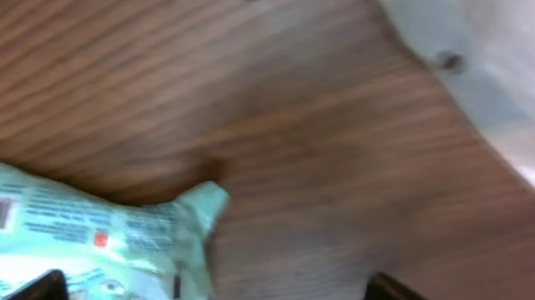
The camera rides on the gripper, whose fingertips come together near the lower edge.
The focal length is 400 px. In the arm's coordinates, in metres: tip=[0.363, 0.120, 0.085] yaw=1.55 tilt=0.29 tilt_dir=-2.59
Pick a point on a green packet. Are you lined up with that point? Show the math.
Green packet: at (126, 250)
Where the gripper would land: (247, 182)
Offset right in the image ≈ -0.048 m
Offset up in the image ≈ -0.022 m
Image right, in the arm's axes = (cos(yaw), sin(yaw)) = (cos(1.55), sin(1.55)) = (0.021, 1.000)
Image up, in the arm's axes = (-sin(yaw), cos(yaw)) = (-1.000, 0.021)
Move = offset right × image right + offset up × image up = -0.048 × (0.021, 1.000) + (-0.022) × (-1.000, 0.021) = (0.021, -0.048) m
New position = tip + move = (0.363, 0.120) + (0.021, -0.048) = (0.384, 0.072) m
Distance to move = √(0.021² + (-0.048)²) = 0.052 m
Lined up (within 0.02 m)? 0.052 ≥ 0.02, so no
